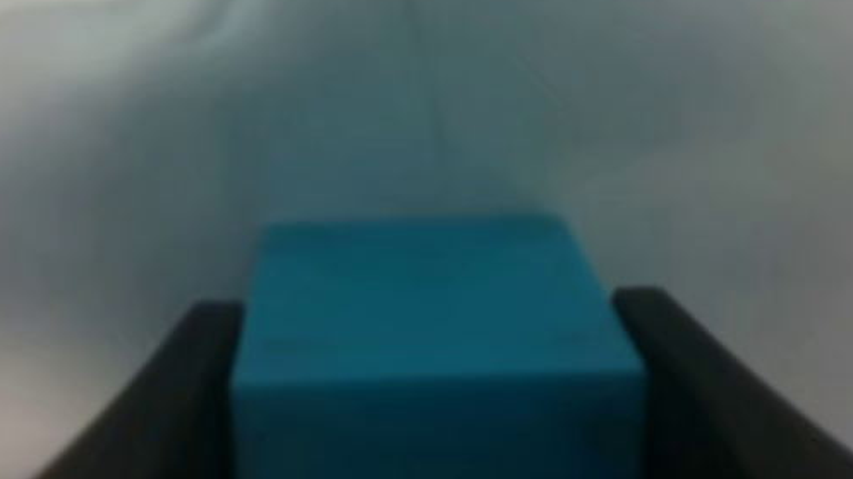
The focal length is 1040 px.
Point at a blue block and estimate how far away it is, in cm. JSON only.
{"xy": [423, 357], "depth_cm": 10.2}
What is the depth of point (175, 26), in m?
0.13
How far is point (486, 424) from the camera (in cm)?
10.1
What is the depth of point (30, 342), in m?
0.13
